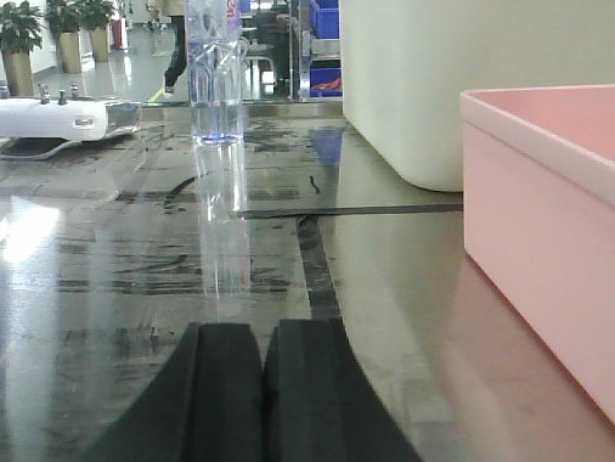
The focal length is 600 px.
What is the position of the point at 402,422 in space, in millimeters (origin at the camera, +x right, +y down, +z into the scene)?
(36, 73, 238)

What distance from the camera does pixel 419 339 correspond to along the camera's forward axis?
0.30 metres

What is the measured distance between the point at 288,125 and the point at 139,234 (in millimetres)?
367

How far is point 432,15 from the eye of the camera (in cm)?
43.3

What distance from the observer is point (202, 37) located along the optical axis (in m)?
0.61

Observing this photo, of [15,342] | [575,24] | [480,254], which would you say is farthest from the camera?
[575,24]

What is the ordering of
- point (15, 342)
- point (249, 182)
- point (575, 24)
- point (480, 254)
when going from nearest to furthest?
point (15, 342), point (480, 254), point (575, 24), point (249, 182)

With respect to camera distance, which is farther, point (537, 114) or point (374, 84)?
point (374, 84)

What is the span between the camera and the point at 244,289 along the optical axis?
34.2 cm

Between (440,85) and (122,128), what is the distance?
36.3cm

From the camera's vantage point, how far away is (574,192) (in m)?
0.25

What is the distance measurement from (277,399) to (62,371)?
0.691ft

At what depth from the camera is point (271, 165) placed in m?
0.58

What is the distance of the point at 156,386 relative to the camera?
3.49 inches

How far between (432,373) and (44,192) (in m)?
0.37

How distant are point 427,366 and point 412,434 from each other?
0.05 meters

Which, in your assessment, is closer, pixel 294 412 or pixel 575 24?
pixel 294 412

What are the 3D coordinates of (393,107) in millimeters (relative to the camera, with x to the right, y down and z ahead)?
(71, -103, 504)

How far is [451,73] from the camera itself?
445 millimetres

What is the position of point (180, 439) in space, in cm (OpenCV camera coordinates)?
(-1.6, 2.6, 7.6)

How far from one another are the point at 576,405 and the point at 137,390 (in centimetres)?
17.8

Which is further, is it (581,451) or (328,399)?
(581,451)

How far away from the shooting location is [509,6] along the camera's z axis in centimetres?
42.5
